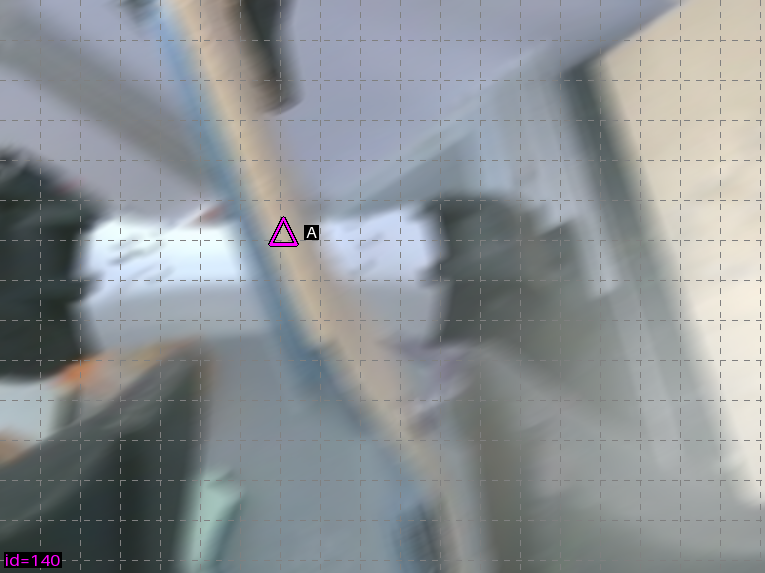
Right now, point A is 5 centimetres from the gripper tips.
